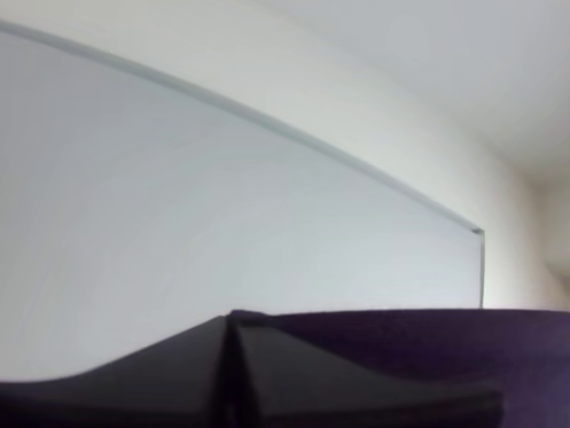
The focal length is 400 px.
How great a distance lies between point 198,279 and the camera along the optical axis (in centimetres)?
79.3

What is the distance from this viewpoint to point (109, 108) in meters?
0.791

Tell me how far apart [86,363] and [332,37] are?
3.598 ft

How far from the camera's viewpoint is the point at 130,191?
0.769m

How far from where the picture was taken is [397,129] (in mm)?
1202

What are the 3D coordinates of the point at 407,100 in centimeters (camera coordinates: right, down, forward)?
(42.8, -38.5, 127.6)

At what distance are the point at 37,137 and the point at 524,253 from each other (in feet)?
5.740

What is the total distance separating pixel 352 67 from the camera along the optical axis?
118.8 cm

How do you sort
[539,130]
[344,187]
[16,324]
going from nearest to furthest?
[16,324], [344,187], [539,130]

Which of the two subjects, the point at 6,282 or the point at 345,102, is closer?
the point at 6,282

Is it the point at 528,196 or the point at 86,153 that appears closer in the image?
the point at 86,153

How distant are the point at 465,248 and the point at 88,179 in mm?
1146

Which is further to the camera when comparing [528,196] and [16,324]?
[528,196]

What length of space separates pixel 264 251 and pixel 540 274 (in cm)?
138.7

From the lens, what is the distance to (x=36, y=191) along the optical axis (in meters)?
0.673

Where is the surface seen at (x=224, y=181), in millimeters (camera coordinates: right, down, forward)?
(-135, -72, 878)

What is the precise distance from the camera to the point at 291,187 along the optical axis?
96.1 cm

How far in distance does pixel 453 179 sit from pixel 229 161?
32.01 inches

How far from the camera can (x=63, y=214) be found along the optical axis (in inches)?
27.22

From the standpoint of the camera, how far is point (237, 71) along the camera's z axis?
3.176 feet

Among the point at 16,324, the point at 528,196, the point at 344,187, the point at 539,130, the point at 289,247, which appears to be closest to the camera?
the point at 16,324

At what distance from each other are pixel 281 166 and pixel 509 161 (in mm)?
1138

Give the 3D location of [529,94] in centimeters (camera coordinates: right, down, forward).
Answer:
(89.7, -42.6, 118.9)
